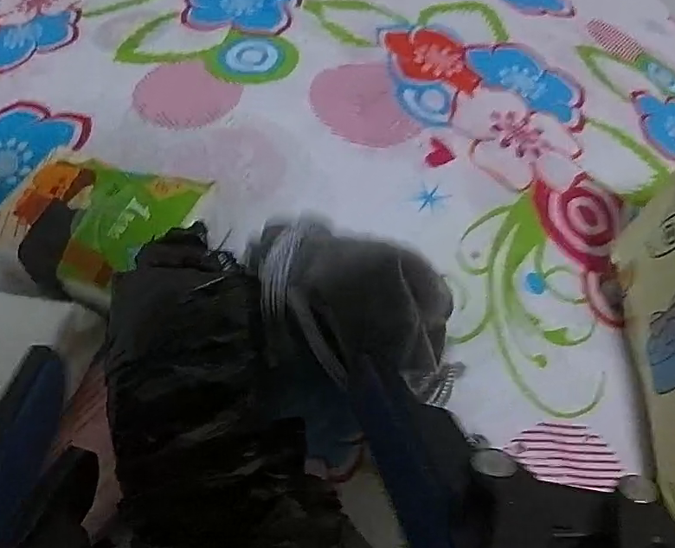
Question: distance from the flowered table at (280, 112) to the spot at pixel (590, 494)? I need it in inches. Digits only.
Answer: 7.9

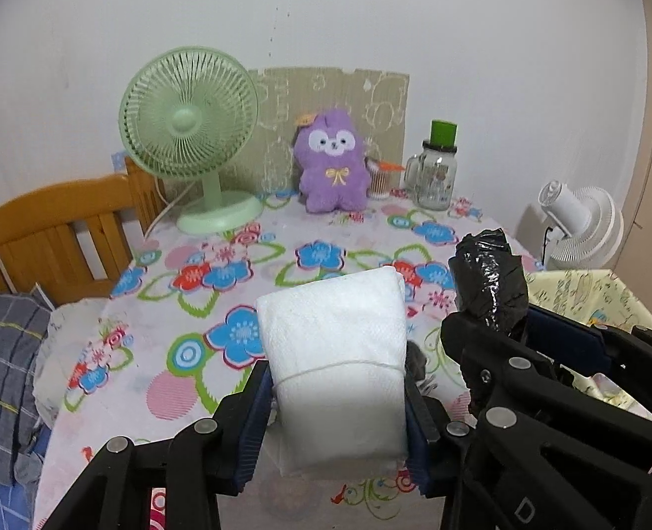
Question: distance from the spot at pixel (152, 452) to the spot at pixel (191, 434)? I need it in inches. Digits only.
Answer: 0.5

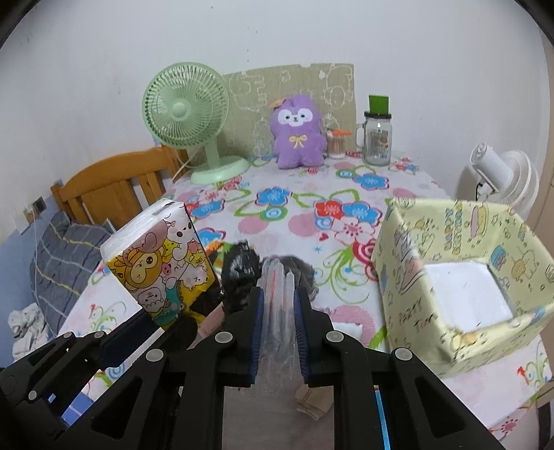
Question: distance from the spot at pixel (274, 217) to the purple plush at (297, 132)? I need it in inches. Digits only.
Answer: 10.7

